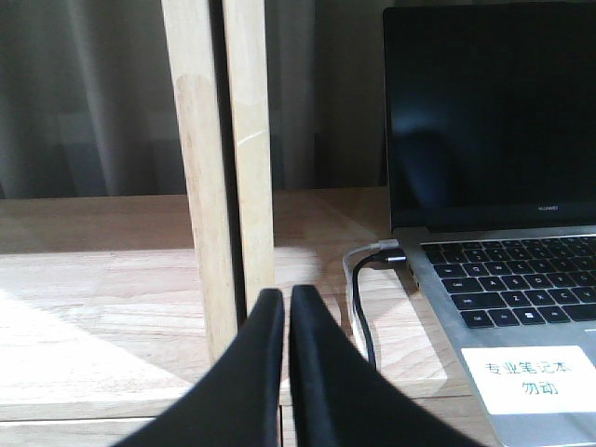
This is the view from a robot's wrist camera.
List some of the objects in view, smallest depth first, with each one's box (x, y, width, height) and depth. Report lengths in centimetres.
- wooden post: [162, 0, 75, 360]; 19.8 cm
- wooden post: [223, 0, 52, 311]; 20.2 cm
- black cable: [352, 249, 54, 120]; 40.9 cm
- gray laptop: [384, 2, 212, 445]; 44.6 cm
- dark gray curtain: [0, 0, 184, 198]; 61.6 cm

